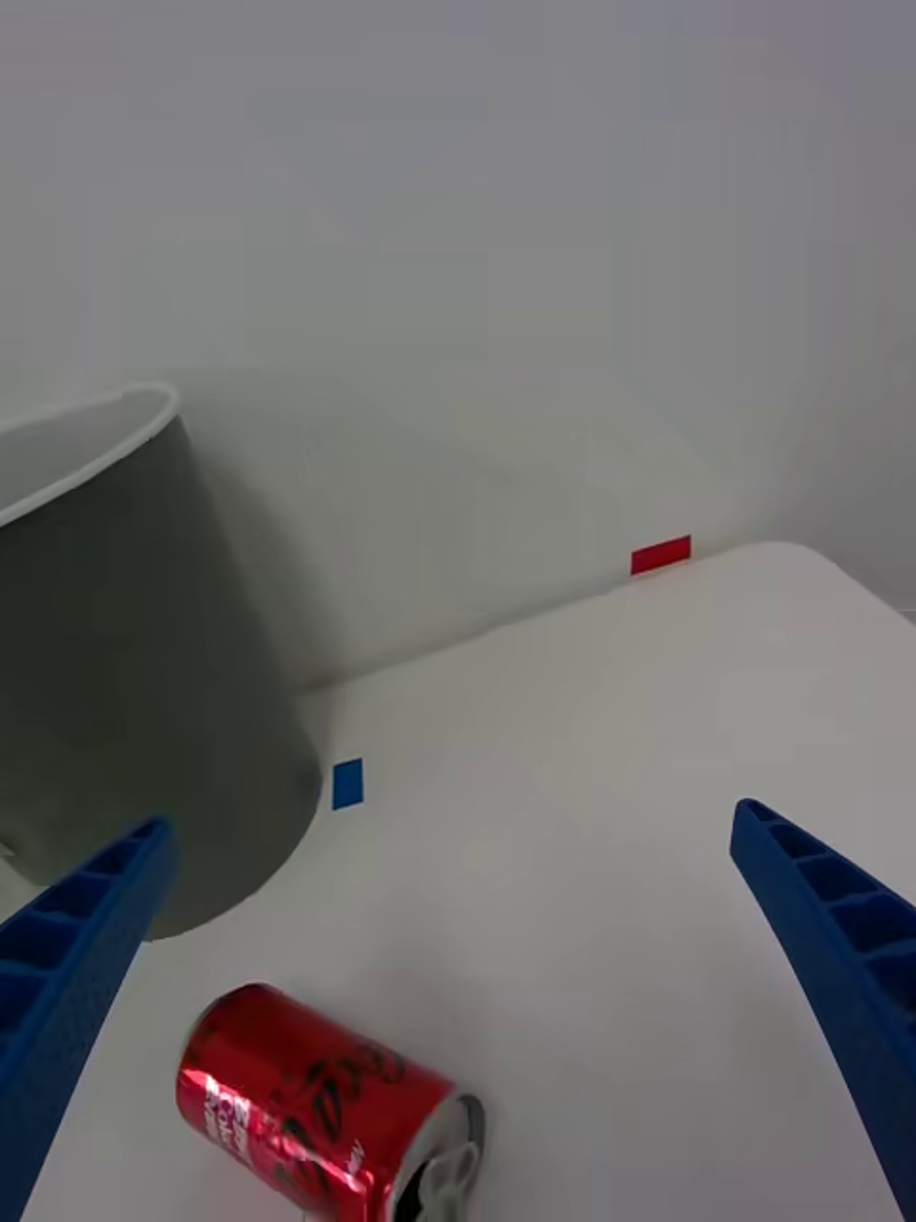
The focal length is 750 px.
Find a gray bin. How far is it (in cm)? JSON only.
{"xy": [134, 667], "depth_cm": 31.1}
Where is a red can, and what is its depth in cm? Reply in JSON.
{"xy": [323, 1125], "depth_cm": 23.3}
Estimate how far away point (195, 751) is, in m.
0.346
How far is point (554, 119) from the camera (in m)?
0.376
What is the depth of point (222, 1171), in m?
0.279
